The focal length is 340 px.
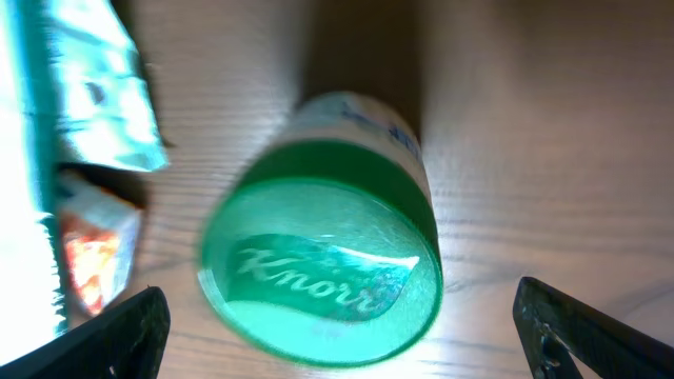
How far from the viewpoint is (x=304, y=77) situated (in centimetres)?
14.8

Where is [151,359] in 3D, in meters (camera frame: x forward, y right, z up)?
(0.087, -0.047, -0.044)

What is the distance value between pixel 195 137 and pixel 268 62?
0.178ft

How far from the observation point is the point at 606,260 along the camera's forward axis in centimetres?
16.7

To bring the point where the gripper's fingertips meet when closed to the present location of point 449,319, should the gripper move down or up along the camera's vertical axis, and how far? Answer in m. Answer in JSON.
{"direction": "down", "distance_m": 0.043}

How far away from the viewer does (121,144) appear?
0.16 metres

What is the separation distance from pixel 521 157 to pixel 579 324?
96 mm

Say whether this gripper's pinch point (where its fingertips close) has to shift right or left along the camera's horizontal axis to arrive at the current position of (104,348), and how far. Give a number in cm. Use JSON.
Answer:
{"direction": "left", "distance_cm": 4.7}

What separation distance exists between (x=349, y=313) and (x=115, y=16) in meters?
0.16

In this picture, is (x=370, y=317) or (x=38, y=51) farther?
(x=38, y=51)

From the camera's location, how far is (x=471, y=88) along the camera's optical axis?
0.460ft

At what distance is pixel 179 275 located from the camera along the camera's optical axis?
0.709ft

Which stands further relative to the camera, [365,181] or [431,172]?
[431,172]

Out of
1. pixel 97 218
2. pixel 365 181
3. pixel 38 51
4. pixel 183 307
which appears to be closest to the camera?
pixel 365 181

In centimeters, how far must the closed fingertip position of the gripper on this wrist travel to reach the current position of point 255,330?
2.3

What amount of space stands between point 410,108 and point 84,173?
0.18 meters

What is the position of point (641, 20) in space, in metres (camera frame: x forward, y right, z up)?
(0.121, 0.110, 0.060)

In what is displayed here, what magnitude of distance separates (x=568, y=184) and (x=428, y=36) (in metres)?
0.09

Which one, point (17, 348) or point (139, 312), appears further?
point (17, 348)

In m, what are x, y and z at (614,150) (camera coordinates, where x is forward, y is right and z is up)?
(0.143, 0.118, 0.016)

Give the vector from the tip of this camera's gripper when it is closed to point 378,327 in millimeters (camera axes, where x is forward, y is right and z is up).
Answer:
(-3, 12, -3)

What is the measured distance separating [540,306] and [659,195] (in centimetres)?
11.7

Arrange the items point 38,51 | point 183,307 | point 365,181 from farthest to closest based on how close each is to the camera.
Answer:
point 183,307
point 38,51
point 365,181

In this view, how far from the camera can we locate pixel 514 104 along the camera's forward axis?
141mm

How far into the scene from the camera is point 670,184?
14.6 cm

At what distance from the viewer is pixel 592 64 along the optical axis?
0.426ft

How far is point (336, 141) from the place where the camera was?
9.1 cm
